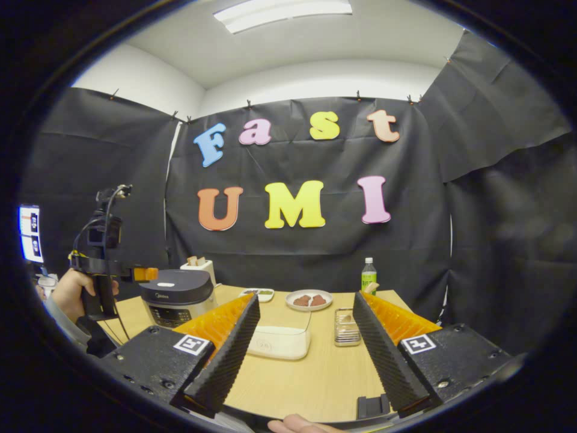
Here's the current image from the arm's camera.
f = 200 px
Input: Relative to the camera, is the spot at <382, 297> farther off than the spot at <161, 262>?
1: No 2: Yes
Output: 1
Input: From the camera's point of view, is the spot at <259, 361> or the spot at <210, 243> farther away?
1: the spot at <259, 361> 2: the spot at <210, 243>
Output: 2
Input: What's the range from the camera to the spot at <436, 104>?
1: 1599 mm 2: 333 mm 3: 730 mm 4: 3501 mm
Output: 3
